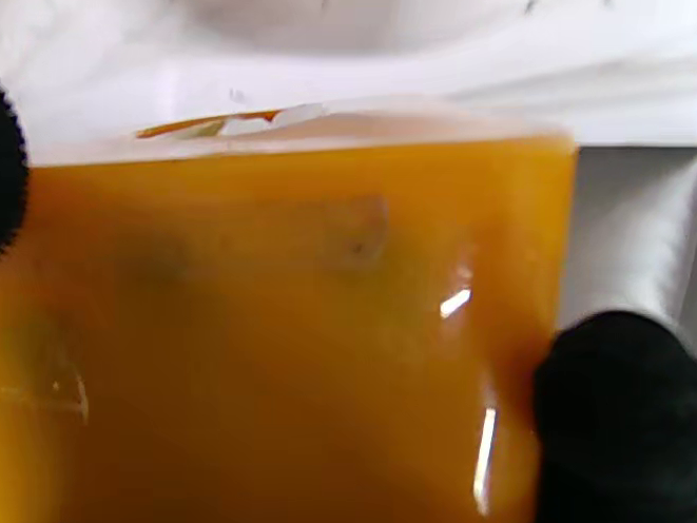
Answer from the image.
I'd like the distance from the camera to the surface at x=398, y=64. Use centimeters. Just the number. 29.5
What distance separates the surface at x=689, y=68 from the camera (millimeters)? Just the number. 281
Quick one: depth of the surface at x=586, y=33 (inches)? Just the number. 9.9
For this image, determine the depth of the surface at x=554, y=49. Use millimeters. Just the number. 269
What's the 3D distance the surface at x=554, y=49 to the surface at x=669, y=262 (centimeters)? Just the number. 20.2
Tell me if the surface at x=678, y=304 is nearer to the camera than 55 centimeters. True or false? true
